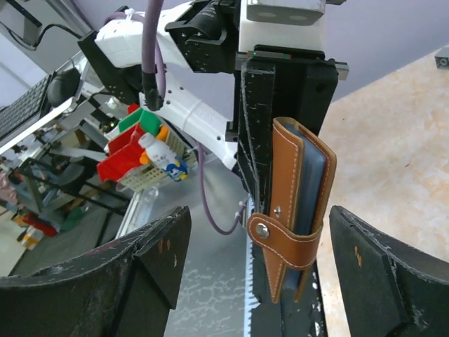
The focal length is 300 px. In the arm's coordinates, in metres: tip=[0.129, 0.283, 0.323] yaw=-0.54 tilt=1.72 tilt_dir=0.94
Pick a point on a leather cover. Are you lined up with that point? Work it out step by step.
Leather cover: at (290, 248)
Going straight down, the gripper lands at: (289, 249)
Error right in the image: about 0.001 m
Error up in the image: about 0.001 m
Image right, in the arm's axes = (cos(yaw), sin(yaw)) = (cos(-0.54), sin(-0.54)) = (0.858, -0.514)
Image up, in the arm's axes = (-sin(yaw), cos(yaw)) = (0.514, 0.858)
Move = error right * image right + error up * image up = 0.001 * (0.858, -0.514) + 0.001 * (0.514, 0.858) = (0.001, 0.000) m
Target = tip + move = (0.129, 0.283) + (0.001, 0.000) = (0.130, 0.283) m
Length of the move = sqrt(0.001^2 + 0.000^2) = 0.001 m
Lined up (within 0.02 m)? 0.001 < 0.02, so yes
